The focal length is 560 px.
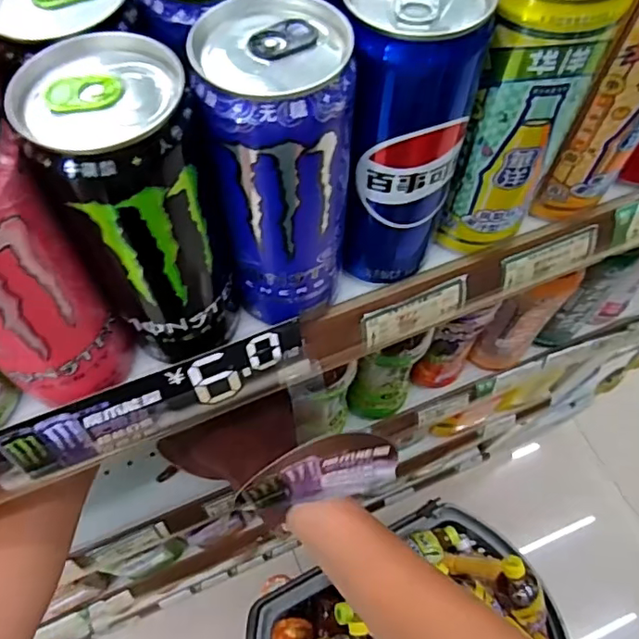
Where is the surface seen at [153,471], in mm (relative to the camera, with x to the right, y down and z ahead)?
(-165, 151, 546)

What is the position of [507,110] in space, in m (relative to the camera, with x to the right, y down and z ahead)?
(0.077, -0.086, 0.235)

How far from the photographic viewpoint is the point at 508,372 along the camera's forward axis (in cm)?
58.9

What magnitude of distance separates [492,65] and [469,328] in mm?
265

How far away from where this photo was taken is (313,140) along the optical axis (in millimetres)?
189

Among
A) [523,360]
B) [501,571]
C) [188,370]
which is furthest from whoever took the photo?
[501,571]

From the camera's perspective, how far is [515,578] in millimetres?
852

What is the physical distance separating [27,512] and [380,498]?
0.97 meters

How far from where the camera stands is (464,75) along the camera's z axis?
0.21 meters

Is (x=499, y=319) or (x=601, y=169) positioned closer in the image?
(x=601, y=169)

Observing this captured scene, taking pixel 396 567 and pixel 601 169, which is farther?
pixel 396 567

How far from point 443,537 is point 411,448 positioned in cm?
23.0

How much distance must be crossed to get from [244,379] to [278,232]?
0.320ft

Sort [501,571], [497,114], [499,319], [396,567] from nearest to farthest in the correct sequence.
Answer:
1. [497,114]
2. [396,567]
3. [499,319]
4. [501,571]

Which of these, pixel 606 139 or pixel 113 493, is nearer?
pixel 606 139

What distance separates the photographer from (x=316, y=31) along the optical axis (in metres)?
0.19

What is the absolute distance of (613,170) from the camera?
0.989 feet

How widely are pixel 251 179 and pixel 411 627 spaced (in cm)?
29.3

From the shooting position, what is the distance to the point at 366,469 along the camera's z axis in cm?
33.8

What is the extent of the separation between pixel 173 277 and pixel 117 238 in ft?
0.10

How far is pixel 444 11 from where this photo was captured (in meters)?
0.19

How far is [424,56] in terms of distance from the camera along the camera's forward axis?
0.20 m

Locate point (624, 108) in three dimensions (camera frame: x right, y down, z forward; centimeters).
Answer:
(13.6, -9.4, 25.8)
